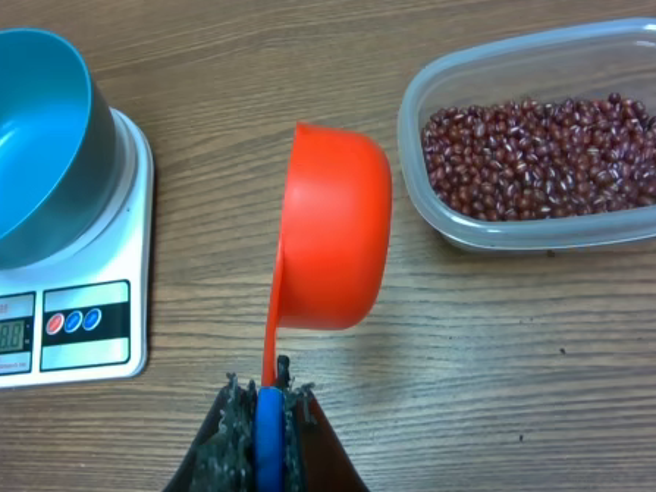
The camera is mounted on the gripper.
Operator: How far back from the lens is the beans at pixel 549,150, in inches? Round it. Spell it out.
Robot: Eleven inches.
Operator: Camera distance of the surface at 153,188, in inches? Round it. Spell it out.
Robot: Fourteen inches.
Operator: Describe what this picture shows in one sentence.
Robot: A gripper holds a red scoop over a wooden surface, with a blue bowl on a digital kitchen scale to the left and a clear container of dark red beans to the right.
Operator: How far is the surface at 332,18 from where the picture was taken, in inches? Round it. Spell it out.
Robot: Sixteen inches.
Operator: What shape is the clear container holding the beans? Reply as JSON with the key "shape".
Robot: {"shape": "rectangle with rounded corners"}
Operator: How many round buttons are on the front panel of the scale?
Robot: There are three round buttons on the scale.
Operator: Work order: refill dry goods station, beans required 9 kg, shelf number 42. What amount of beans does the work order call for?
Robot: 9 kg of beans
